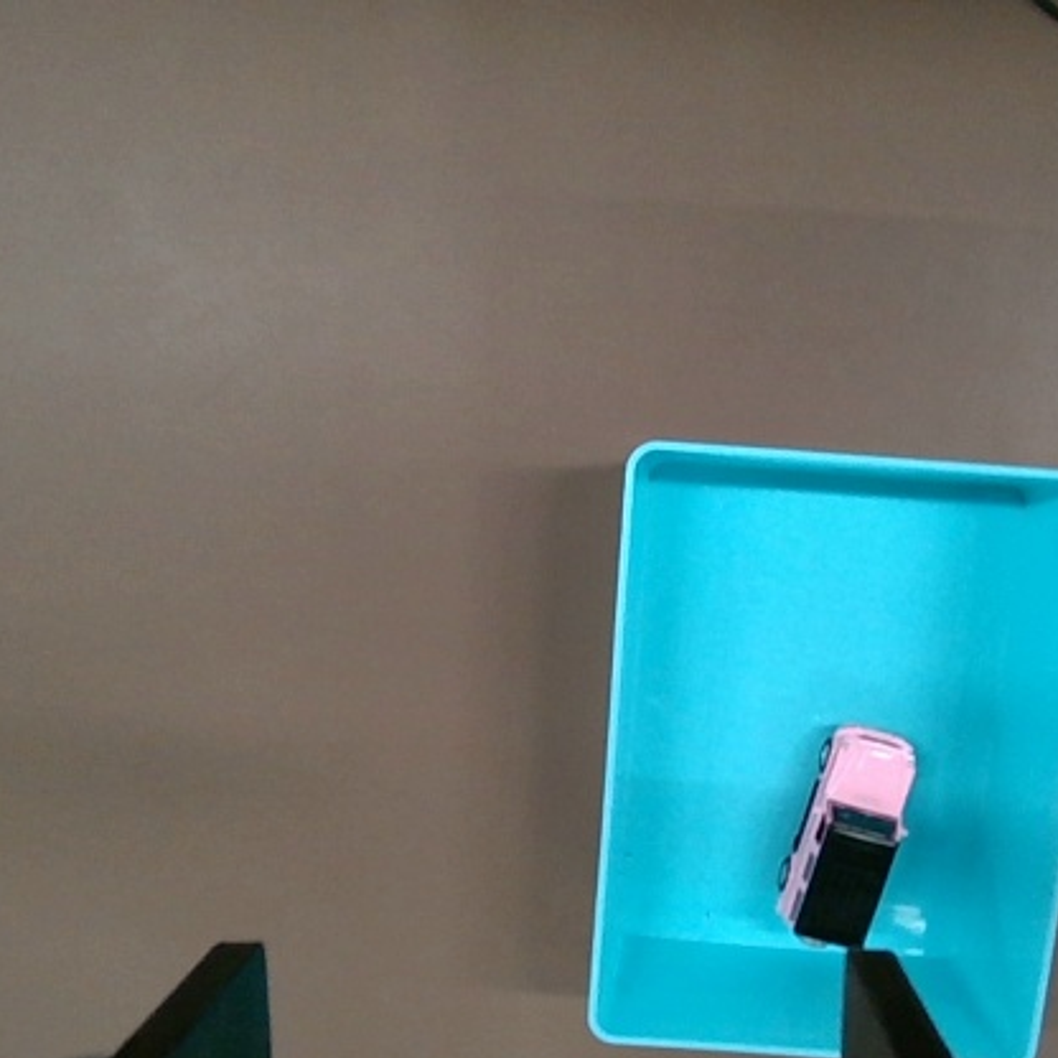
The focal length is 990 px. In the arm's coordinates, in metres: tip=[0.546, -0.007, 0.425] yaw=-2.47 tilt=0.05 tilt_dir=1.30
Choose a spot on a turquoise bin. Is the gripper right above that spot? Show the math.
Turquoise bin: pixel (807, 596)
Going straight down, the gripper lands at: (631, 615)
Gap right in the image ≈ 0.103 m
Gap up in the image ≈ 0.009 m
Image right, in the arm's axes = (cos(yaw), sin(yaw)) = (cos(-2.47), sin(-2.47)) = (-0.783, -0.622)
Image up, in the arm's axes = (-sin(yaw), cos(yaw)) = (0.622, -0.783)
Move = gap right × image right + gap up × image up = 0.103 × (-0.783, -0.622) + 0.009 × (0.622, -0.783) = (-0.075, -0.071) m
Target = tip + move = (0.546, -0.007) + (-0.075, -0.071) = (0.471, -0.078) m
Distance to move = √((-0.075)² + (-0.071)²) = 0.103 m
Lined up (within 0.02 m)? 0.103 ≥ 0.02, so no
